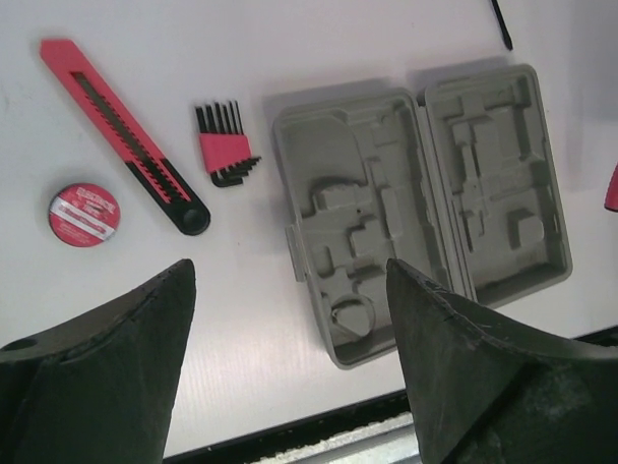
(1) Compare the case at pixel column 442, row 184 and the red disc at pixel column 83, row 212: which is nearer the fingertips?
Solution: the red disc
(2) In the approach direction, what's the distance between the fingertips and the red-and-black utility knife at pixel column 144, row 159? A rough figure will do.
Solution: 5 in
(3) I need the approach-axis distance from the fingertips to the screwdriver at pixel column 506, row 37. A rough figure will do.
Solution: 11 in
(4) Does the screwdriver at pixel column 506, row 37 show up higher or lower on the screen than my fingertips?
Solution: higher
